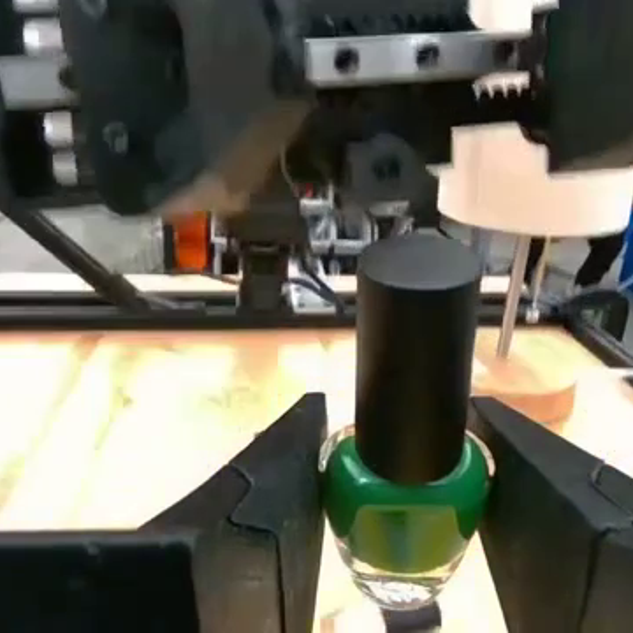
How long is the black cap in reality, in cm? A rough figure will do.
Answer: At full length, the black cap measures close to 4 cm.
